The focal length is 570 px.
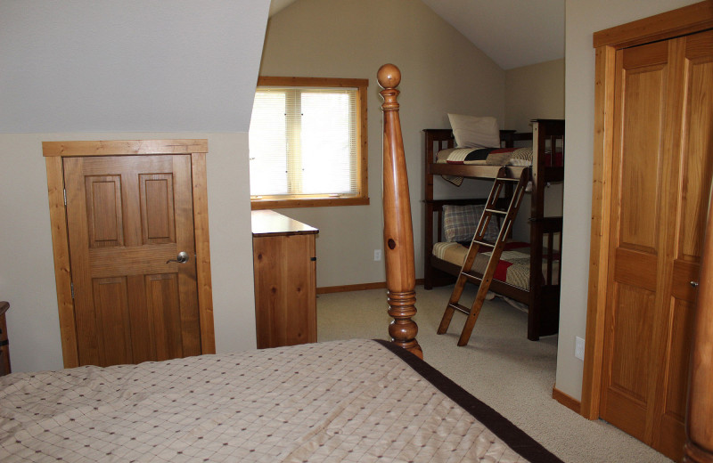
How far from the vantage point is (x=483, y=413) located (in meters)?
1.44

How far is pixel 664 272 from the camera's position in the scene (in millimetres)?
2555

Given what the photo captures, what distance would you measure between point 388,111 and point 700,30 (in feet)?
4.67

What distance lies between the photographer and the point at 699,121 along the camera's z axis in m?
2.35

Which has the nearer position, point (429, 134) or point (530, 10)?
point (530, 10)

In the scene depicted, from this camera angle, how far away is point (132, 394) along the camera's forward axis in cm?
159

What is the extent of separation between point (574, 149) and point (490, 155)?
1664 mm

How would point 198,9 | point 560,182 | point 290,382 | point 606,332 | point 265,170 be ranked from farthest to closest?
point 265,170
point 560,182
point 606,332
point 198,9
point 290,382

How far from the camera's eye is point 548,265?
4.10 m

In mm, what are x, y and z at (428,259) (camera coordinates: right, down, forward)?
(718, 281, 5719)

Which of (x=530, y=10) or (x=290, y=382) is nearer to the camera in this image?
(x=290, y=382)

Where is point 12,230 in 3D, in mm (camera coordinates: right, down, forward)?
(-1647, -6, 2732)

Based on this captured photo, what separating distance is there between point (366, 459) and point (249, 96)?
1937 mm

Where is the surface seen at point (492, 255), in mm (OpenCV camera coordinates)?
(995, 179, 4184)

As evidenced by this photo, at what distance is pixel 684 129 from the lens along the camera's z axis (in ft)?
7.93

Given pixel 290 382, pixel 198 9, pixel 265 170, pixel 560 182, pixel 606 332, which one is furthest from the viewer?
pixel 265 170

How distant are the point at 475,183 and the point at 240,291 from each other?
3.66 metres

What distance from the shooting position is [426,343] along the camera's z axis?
422cm

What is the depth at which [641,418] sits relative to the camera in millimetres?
2725

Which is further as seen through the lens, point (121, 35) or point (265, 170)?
point (265, 170)

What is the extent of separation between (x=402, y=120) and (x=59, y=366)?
12.9 feet

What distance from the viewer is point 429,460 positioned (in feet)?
3.94

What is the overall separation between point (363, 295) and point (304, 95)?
203 centimetres
